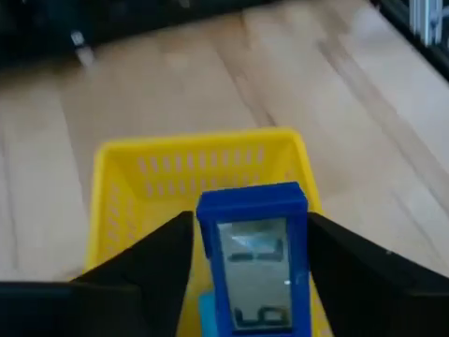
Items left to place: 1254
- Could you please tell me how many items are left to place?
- There are 1254 items left to place.
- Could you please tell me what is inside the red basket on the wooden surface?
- The basket is actually yellow rather than red, and something light blue is partly visible in it.
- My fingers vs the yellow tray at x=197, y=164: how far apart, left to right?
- left by 2.3 centimetres
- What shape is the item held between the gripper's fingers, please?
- Roughly a rectangular box
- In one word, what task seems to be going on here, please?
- Sorting
